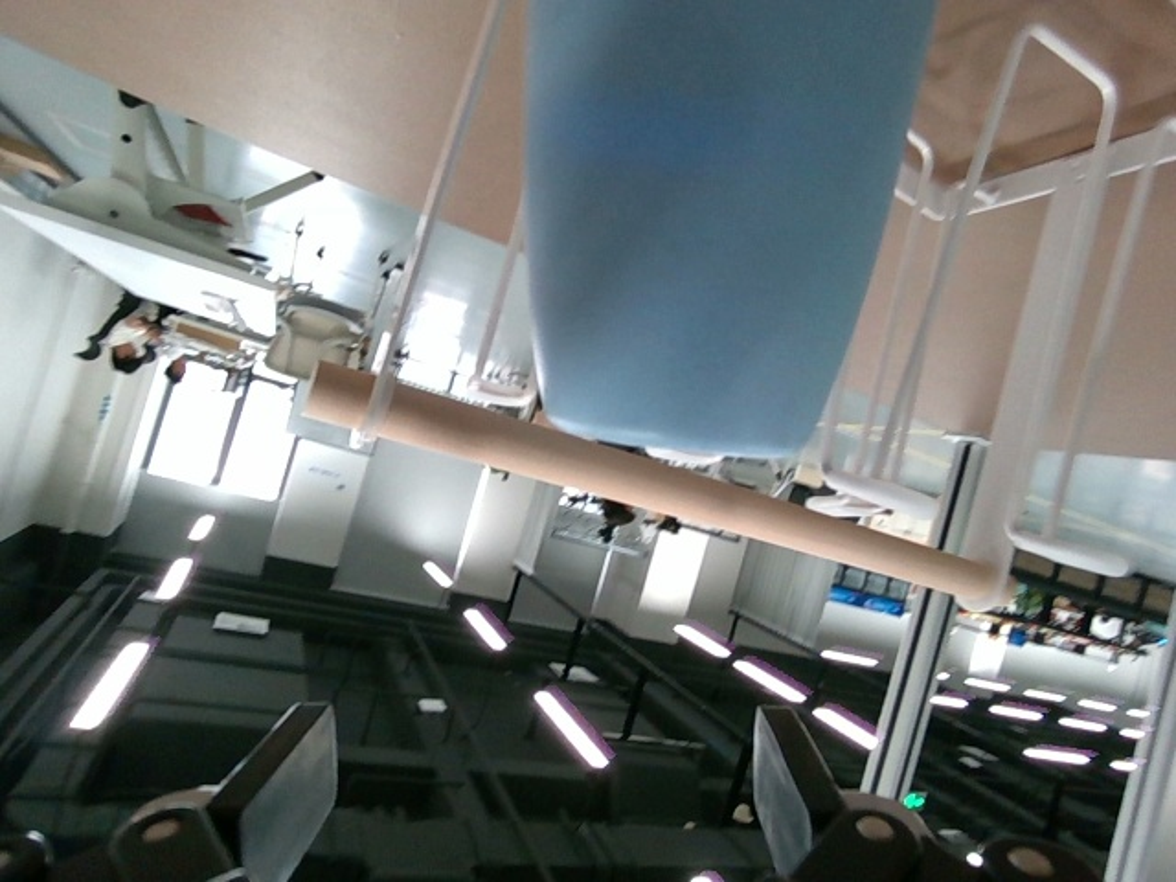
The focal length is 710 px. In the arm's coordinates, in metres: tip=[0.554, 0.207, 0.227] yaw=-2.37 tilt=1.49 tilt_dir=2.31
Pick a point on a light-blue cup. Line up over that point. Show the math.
Light-blue cup: at (726, 221)
Where the gripper would land: (660, 321)
Gap right in the image ≈ 0.008 m
Gap up in the image ≈ 0.005 m
Image right, in the arm's axes = (cos(yaw), sin(yaw)) = (cos(-2.37), sin(-2.37)) = (-0.717, -0.697)
Image up, in the arm's axes = (-sin(yaw), cos(yaw)) = (0.697, -0.717)
Move = gap right · image right + gap up · image up = 0.008 · (-0.717, -0.697) + 0.005 · (0.697, -0.717) = (-0.002, -0.009) m
Goal = tip + move = (0.554, 0.207) + (-0.002, -0.009) = (0.552, 0.198) m
Distance to move = √((-0.002)² + (-0.009)²) = 0.009 m
Already lined up (within 0.02 m)? 0.009 < 0.02, so yes
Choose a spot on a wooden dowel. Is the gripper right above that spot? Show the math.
Wooden dowel: at (552, 456)
Where the gripper would land: (660, 321)
Gap right in the image ≈ -0.017 m
Gap up in the image ≈ -0.019 m
Image right, in the arm's axes = (cos(yaw), sin(yaw)) = (cos(-2.37), sin(-2.37)) = (-0.717, -0.697)
Image up, in the arm's axes = (-sin(yaw), cos(yaw)) = (0.697, -0.717)
Move = gap right · image right + gap up · image up = -0.017 · (-0.717, -0.697) + (-0.019) · (0.697, -0.717) = (-0.001, 0.025) m
Goal = tip + move = (0.554, 0.207) + (-0.001, 0.025) = (0.553, 0.232) m
Distance to move = √((-0.001)² + 0.025²) = 0.025 m
Lined up (within 0.02 m)? 0.025 ≥ 0.02, so no
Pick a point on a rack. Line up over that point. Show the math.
Rack: at (1048, 350)
Where the gripper would land: (660, 321)
Gap right in the image ≈ 0.142 m
Gap up in the image ≈ -0.095 m
Image right, in the arm's axes = (cos(yaw), sin(yaw)) = (cos(-2.37), sin(-2.37)) = (-0.717, -0.697)
Image up, in the arm's axes = (-sin(yaw), cos(yaw)) = (0.697, -0.717)
Move = gap right · image right + gap up · image up = 0.142 · (-0.717, -0.697) + (-0.095) · (0.697, -0.717) = (-0.168, -0.031) m
Goal = tip + move = (0.554, 0.207) + (-0.168, -0.031) = (0.386, 0.176) m
Distance to move = √((-0.168)² + (-0.031)²) = 0.171 m
Already lined up (within 0.02 m)? 0.171 ≥ 0.02, so no
